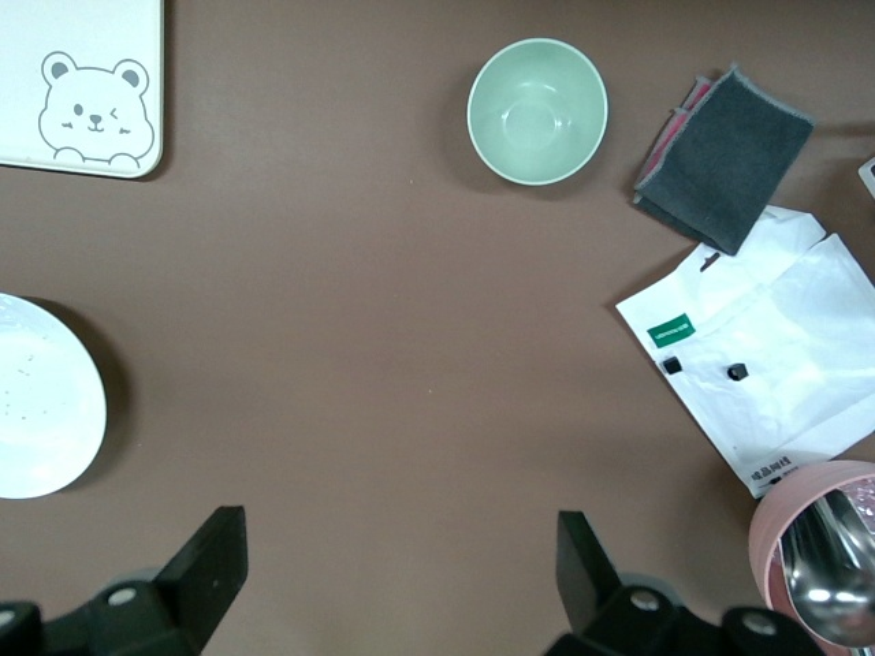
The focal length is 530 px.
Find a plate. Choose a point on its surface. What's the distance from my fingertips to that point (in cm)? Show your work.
Where the fingertips would meet: pixel (406, 522), depth ≈ 16.4 cm
Plate: pixel (52, 399), depth ≈ 57.4 cm
Forward = object depth - fingertip depth = 57.4 - 16.4 = 41.0 cm
Right of the fingertips ≈ -41.5 cm
Down from the fingertips ≈ 1.7 cm
Total distance = √(forward² + right² + down²) = √(41.0² + (-41.5)² + 1.7²) = 58.4 cm
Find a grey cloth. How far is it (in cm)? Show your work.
Location: (708, 185)
Opposite edges: (677, 230), (763, 92)
Size in pixels = √((763 - 677)² + (230 - 92)²) = 163 px
True size ≈ 14.5 cm
Distance = focal length × true size / size in pixels = 530 × 14.5 / 163 = 47.1 cm
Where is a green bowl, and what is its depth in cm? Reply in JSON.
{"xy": [539, 96], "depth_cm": 48.9}
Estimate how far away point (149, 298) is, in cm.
55.5
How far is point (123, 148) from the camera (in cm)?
52.4
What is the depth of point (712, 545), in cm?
58.3
